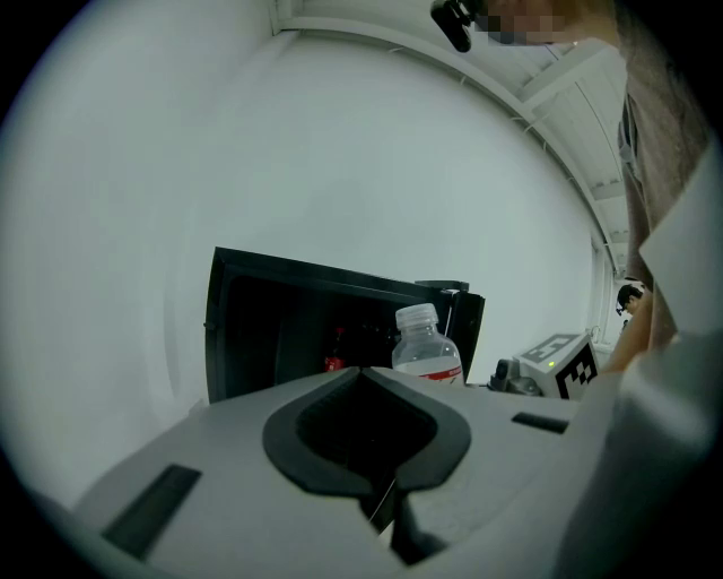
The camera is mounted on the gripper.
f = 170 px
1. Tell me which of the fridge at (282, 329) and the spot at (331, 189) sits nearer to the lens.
The fridge at (282, 329) is nearer.
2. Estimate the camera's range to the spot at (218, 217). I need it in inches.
18.5 in, roughly.
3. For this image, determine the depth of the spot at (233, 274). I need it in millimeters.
Depth: 194 mm.
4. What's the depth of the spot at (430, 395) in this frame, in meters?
About 0.069 m.
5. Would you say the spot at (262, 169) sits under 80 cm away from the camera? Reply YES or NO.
YES.
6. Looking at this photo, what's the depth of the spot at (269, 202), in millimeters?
I'd say 513 mm.
